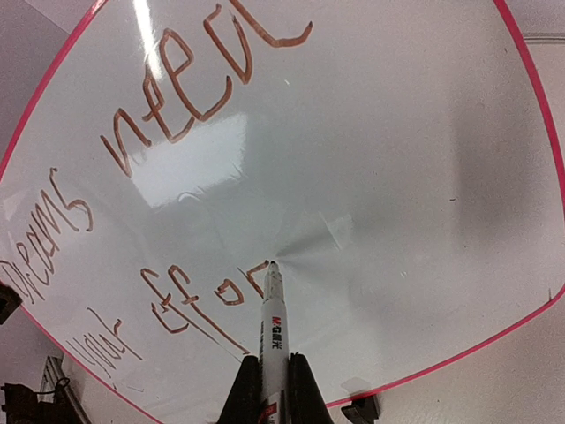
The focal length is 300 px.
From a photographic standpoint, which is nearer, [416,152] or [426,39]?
[426,39]

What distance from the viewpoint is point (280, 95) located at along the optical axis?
0.118 meters

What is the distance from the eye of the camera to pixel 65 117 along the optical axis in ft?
0.431

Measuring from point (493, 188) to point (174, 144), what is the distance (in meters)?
0.153

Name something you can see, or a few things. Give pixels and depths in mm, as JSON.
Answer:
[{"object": "marker", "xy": [272, 327], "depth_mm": 102}]

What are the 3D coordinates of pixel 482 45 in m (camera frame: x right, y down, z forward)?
(0.086, -0.070, 0.094)

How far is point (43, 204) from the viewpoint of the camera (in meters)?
0.159

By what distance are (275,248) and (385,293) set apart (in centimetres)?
6.5

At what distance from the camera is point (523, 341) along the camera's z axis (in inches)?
6.34

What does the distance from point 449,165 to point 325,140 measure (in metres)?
0.058

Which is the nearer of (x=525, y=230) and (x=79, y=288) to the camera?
(x=525, y=230)

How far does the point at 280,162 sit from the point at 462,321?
0.489 feet

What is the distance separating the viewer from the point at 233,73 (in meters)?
0.115

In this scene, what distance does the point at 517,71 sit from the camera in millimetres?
95

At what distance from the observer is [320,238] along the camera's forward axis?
0.145 meters

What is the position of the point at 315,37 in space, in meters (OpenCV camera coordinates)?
(0.016, -0.069, 0.105)

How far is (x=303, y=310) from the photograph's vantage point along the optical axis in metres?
0.167

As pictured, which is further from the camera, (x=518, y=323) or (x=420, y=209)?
(x=518, y=323)
